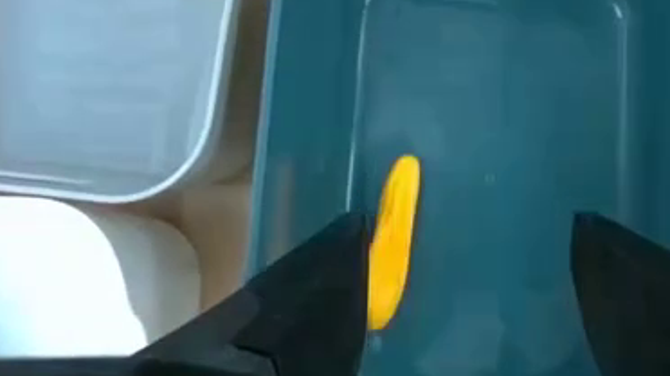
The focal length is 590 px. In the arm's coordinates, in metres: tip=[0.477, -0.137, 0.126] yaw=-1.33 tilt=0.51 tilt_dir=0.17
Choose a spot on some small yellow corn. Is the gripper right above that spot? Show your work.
Small yellow corn: pixel (395, 240)
Spot straight below the gripper: (432, 240)
Gap right in the image ~ -0.014 m
Gap up in the image ~ 0.000 m
Image right, in the arm's axes = (cos(yaw), sin(yaw)) = (cos(-1.33), sin(-1.33)) = (0.238, -0.971)
Image up, in the arm's axes = (-sin(yaw), cos(yaw)) = (0.971, 0.238)
Move = gap right * image right + gap up * image up = -0.014 * (0.238, -0.971) + 0.000 * (0.971, 0.238) = (-0.003, 0.014) m
Target = tip + move = (0.477, -0.137) + (-0.003, 0.014) = (0.474, -0.123) m
Distance to move = sqrt((-0.003)**2 + 0.014**2) = 0.014 m
Lined up (within 0.02 m)? 0.014 < 0.02, so yes
